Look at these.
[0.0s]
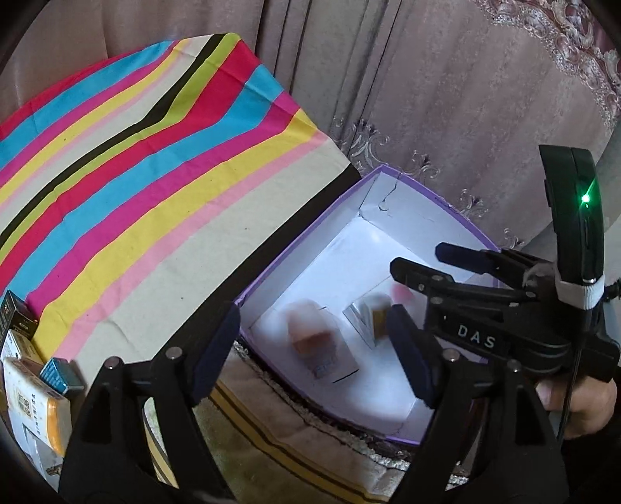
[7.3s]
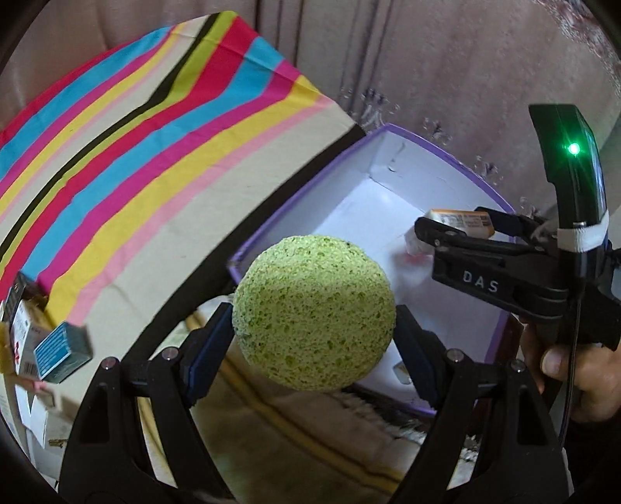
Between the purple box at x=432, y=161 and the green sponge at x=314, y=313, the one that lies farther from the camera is the purple box.
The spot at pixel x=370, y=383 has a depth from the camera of twenty-four centimetres.
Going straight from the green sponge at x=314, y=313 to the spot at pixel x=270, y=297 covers two centimetres.
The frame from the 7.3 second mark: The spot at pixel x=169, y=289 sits sixteen centimetres from the camera.
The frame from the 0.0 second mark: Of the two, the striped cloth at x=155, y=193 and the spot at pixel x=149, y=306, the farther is the striped cloth at x=155, y=193.
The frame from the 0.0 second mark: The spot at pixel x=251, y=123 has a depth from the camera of thirty-six centimetres.
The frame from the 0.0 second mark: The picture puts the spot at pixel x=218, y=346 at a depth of eight centimetres.
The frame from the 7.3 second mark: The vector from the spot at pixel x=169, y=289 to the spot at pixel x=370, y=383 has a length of twenty-three centimetres.
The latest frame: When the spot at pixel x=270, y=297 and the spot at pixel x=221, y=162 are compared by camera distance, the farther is the spot at pixel x=221, y=162.
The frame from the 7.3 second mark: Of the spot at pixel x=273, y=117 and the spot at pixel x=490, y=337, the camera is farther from the spot at pixel x=273, y=117.
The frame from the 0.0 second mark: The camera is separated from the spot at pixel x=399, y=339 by nine centimetres.
